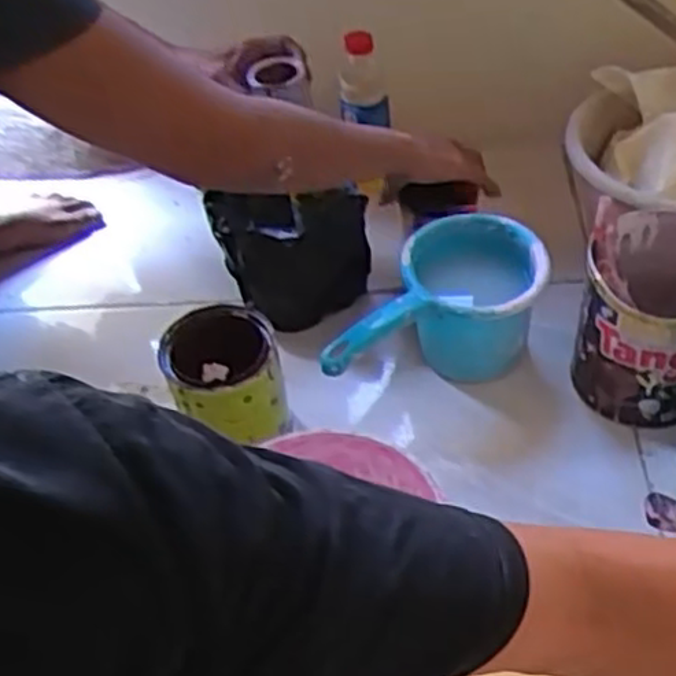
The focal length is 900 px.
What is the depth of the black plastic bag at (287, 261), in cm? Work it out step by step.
Edge pixels: (215, 240), (368, 241)
True span: about 16.7 cm
Apparent span = sqrt((368 - 215)^2 + (241 - 240)^2) = 153 px
Depth = focal length * true span / apparent span = 900 * 16.7 / 153 = 98.2 cm
